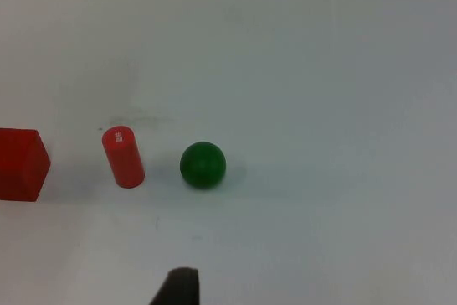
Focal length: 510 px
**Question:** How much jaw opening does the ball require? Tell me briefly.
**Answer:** I'd put it at 4.3 centimeters.

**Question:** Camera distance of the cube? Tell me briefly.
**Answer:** Estimated at 44.9 centimeters.

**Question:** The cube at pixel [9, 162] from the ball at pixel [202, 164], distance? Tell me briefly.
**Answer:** Around 16.8 centimeters, point to point.

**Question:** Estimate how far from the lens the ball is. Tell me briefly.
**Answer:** That's 45.9 centimeters.

